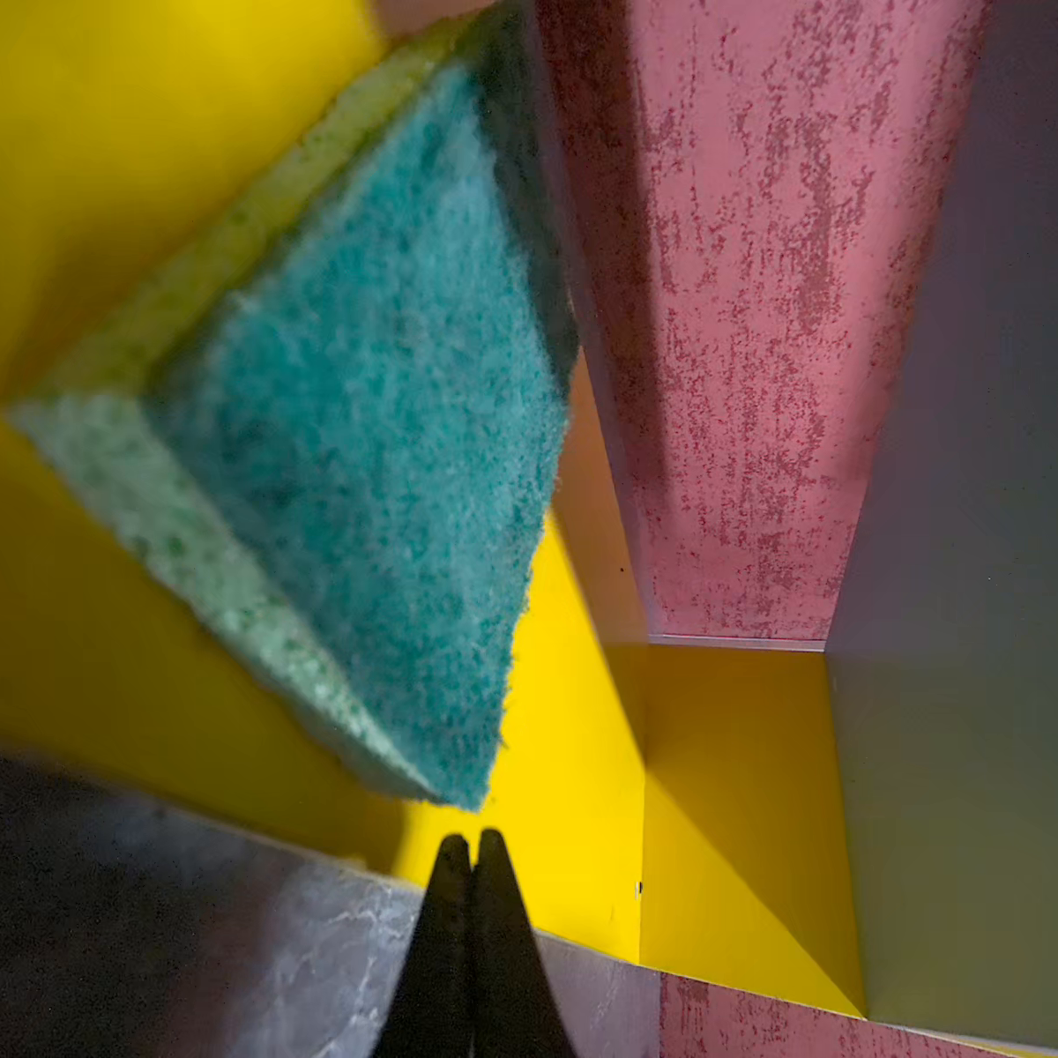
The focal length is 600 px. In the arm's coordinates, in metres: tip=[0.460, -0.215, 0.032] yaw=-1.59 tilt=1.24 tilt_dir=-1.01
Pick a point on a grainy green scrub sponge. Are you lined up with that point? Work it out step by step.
Grainy green scrub sponge: pixel (304, 424)
Where the gripper would land if lowered straight down: (335, 844)
Gap right in the image ~ -0.045 m
Gap up in the image ~ 0.057 m
Image right, in the arm's axes = (cos(yaw), sin(yaw)) = (cos(-1.59), sin(-1.59)) = (-0.019, -1.000)
Image up, in the arm's axes = (-sin(yaw), cos(yaw)) = (1.000, -0.019)
Move = gap right * image right + gap up * image up = -0.045 * (-0.019, -1.000) + 0.057 * (1.000, -0.019) = (0.058, 0.044) m
Goal = tip + move = (0.460, -0.215) + (0.058, 0.044) = (0.518, -0.171) m
Distance to move = sqrt(0.058**2 + 0.044**2) = 0.073 m
Lined up (within 0.02 m)? 0.073 >= 0.02, so no
